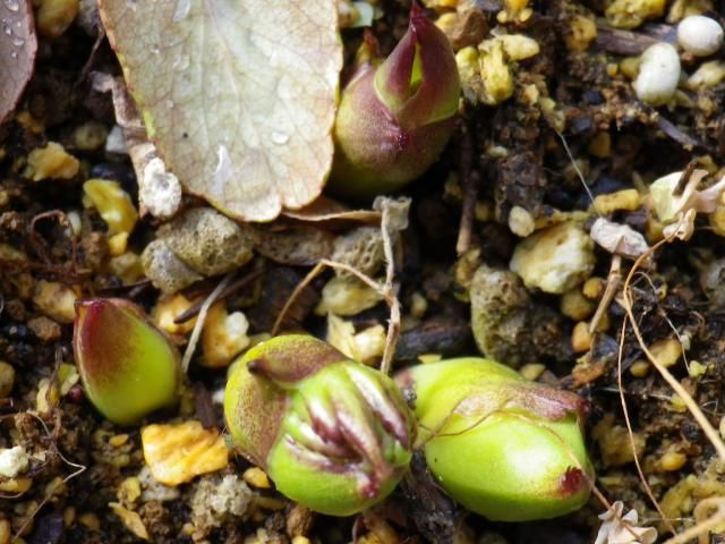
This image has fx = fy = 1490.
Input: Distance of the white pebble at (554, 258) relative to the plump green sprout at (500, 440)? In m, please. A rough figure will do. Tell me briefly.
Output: Best guess: 0.02 m.
